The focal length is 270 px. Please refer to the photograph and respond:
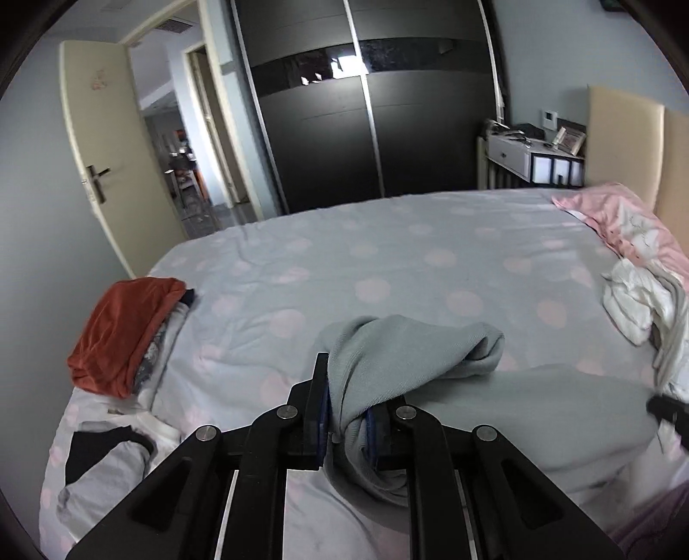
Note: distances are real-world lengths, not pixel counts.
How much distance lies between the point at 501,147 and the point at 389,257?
42.86 inches

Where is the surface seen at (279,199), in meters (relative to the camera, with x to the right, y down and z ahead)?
(-0.469, -0.670, 1.774)

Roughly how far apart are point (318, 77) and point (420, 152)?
85.4 centimetres

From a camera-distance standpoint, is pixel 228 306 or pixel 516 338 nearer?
pixel 516 338

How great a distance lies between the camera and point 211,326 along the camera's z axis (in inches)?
19.76

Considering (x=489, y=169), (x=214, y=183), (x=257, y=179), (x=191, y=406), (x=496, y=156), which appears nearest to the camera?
(x=191, y=406)

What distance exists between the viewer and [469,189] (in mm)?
1625

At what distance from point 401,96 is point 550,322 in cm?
158.1

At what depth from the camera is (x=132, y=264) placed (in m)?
1.333

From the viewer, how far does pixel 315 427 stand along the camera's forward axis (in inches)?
2.82

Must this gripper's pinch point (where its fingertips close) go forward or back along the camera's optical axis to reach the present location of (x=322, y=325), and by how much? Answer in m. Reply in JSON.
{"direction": "forward", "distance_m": 0.327}

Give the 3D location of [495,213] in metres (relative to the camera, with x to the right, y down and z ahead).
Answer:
(0.451, -0.239, 0.679)

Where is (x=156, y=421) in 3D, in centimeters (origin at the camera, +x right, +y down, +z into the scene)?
(-29.6, 20.2, 30.4)

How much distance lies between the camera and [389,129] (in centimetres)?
144.5

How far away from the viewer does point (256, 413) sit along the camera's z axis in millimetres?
340

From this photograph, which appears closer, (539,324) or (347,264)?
(539,324)

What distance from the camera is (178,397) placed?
374 mm

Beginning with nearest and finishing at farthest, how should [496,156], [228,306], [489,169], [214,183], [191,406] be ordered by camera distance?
[191,406], [228,306], [496,156], [489,169], [214,183]

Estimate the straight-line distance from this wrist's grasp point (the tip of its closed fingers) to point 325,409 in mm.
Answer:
50

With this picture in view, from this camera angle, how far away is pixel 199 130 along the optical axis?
215.1 centimetres

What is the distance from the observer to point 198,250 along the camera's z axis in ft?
2.736

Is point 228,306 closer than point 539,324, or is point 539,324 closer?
point 539,324

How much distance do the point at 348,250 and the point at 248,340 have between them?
0.321 metres

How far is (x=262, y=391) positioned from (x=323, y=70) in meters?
1.815

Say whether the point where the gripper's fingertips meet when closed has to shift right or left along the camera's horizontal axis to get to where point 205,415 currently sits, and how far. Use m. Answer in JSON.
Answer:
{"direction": "left", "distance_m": 0.218}

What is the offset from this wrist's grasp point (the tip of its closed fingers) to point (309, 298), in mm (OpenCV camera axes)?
(-70, -25, 389)

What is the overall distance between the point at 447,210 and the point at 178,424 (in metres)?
0.843
